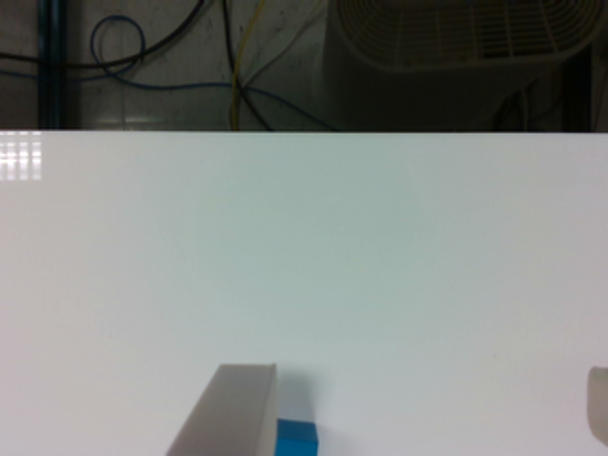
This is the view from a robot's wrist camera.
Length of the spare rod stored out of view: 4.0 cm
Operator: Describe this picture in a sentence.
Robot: A camera looks down on a mostly bare white tabletop with a small blue block near a grey gripper finger at the bottom, and cables and a slotted container on the floor beyond the edge.
Operator: What is the depth value of the small blue block at [295, 439]? Tell me briefly.
Robot: 308 mm or so.
Operator: Any idea how far the spot at [29, 23] is from the spot at [284, 82]? Tell me briefly.
Robot: Around 566 mm, point to point.
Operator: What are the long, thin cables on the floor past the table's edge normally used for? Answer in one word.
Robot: Connecting
Operator: what's the real distance the small blue block at [295, 439] to the spot at [550, 358]
Answer in a sentence.
Robot: I get 151 mm.
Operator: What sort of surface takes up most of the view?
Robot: It is a plain, smooth white tabletop.
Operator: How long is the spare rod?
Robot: The spare rod is 4.0 cm long.
